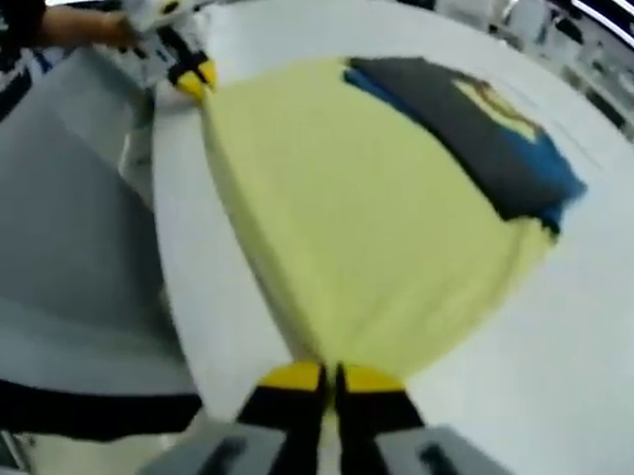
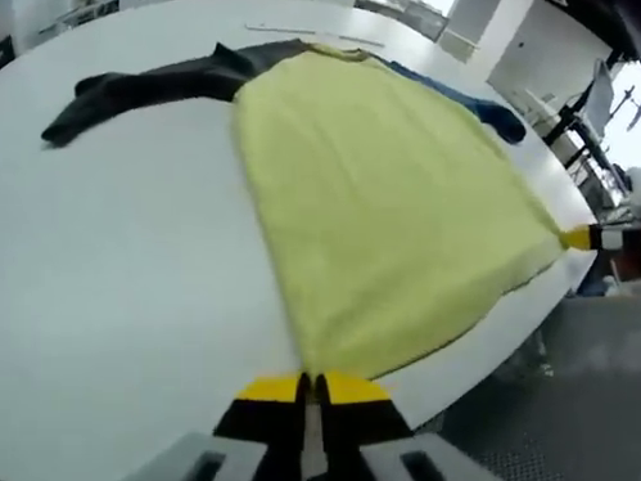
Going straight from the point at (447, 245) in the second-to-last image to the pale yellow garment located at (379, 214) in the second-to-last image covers 2.0 in.
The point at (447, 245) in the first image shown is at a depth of 6.2 in.
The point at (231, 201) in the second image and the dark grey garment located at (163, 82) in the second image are 6.5 in apart.
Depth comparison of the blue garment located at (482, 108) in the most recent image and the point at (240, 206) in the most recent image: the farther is the blue garment located at (482, 108) in the most recent image.
